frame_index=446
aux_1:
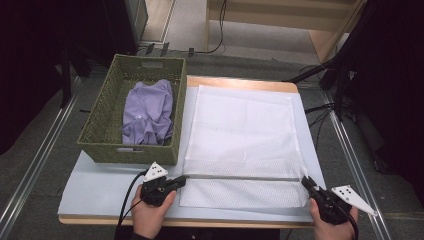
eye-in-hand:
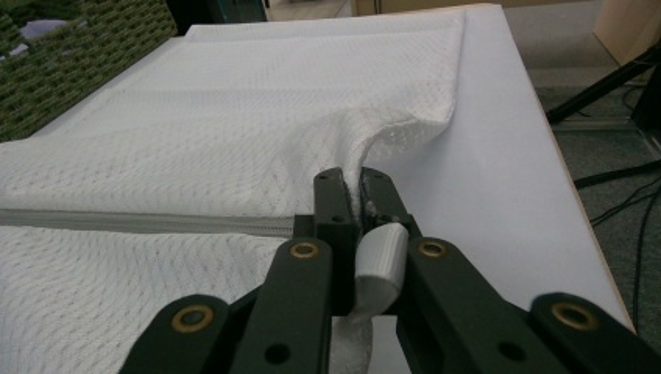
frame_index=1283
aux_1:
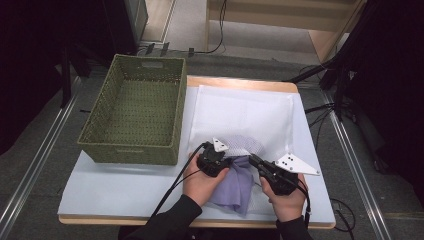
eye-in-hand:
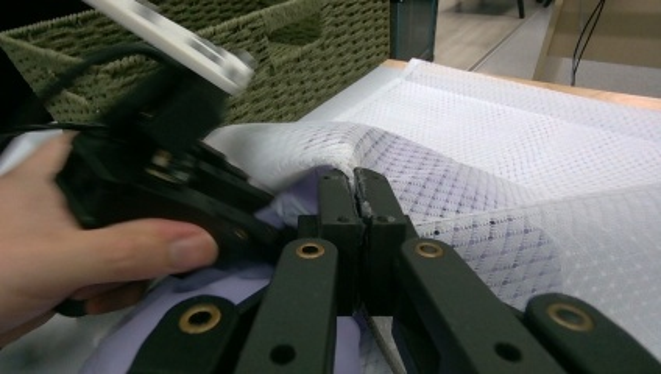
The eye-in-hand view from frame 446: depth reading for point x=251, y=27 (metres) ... 0.472
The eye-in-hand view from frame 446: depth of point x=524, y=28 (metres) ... 1.940
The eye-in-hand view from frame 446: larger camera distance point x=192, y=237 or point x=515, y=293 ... point x=192, y=237
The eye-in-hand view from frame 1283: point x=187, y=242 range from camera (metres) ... 0.139
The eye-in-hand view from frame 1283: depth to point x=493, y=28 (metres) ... 2.436
